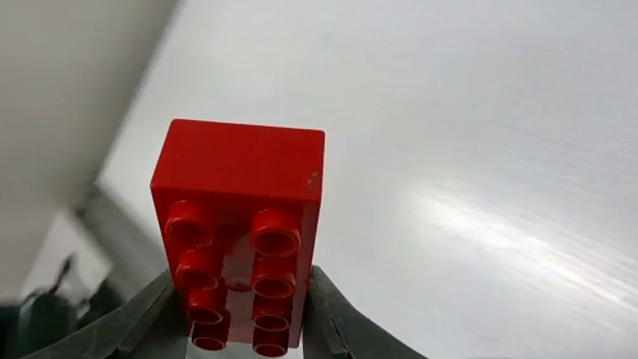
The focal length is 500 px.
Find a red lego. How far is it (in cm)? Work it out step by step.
Position in the image: (234, 187)
Edge pixels: (162, 232), (313, 245)
Size in the image = √((313 − 162)² + (245 − 232)²) = 152 px
Actual size ≈ 2.9 cm
Distance from the camera = focal length × actual size ÷ size in the image = 500 × 2.9 ÷ 152 = 9.5 cm
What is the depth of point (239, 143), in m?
0.098
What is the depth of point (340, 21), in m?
0.469
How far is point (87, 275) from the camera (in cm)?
65.0
